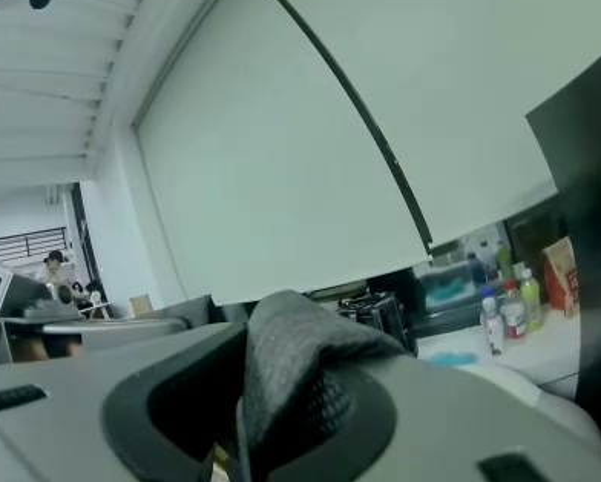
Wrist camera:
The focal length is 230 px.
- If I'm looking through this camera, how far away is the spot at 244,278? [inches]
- 50.9 inches.
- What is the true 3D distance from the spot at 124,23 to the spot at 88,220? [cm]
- 303.0 centimetres.
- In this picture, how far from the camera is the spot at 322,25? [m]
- 0.714 metres.
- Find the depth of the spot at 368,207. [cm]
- 85.8 centimetres.
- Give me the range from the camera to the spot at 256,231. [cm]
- 115.9 centimetres.
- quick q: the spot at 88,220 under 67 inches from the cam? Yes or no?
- No.
